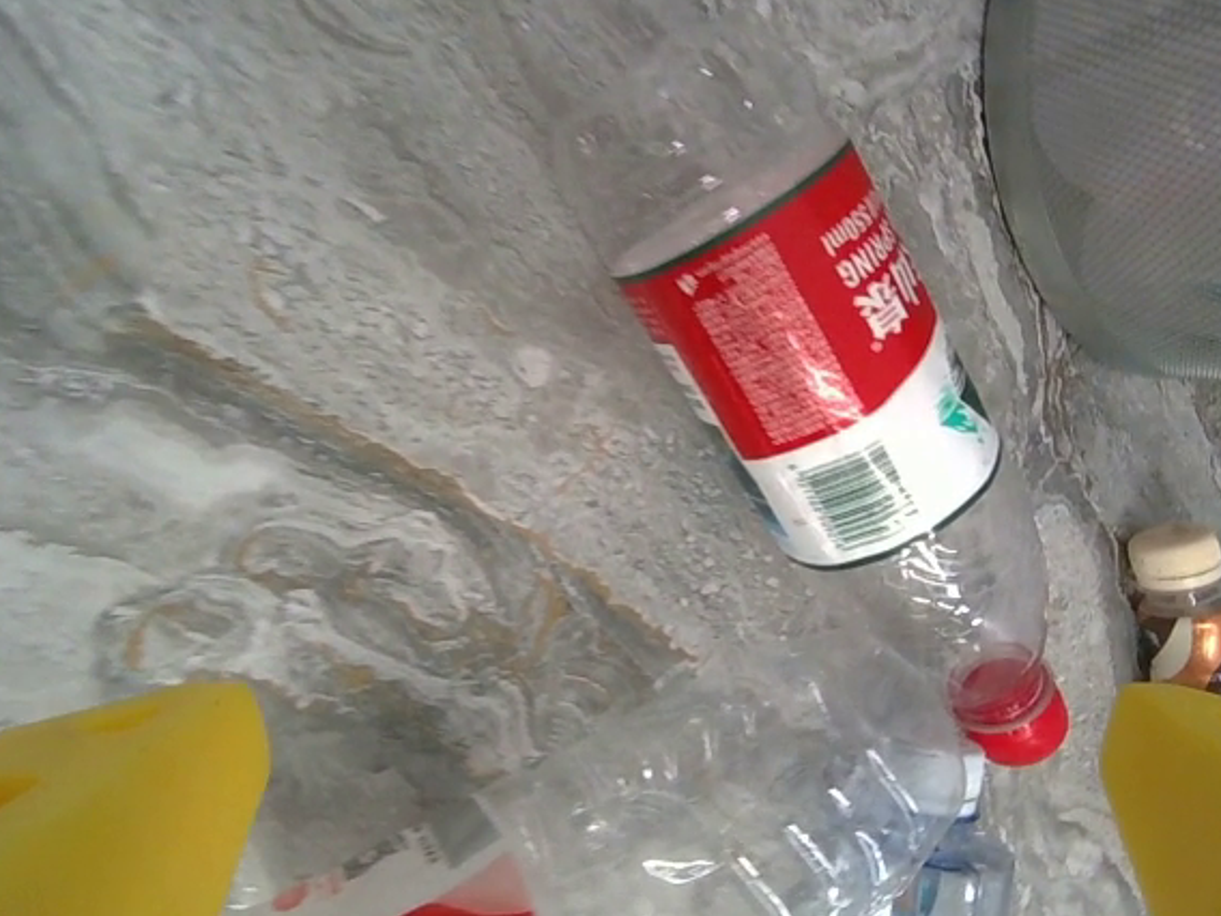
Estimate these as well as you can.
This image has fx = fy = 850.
- the red-and-white labelled bottle near (738, 220) measured width: 2.4 in
- physical length of the red-and-white labelled bottle near (738, 220): 9.2 in
- the brown bottle near (1191, 628) or the red-and-white labelled bottle near (738, 220) in front: The red-and-white labelled bottle
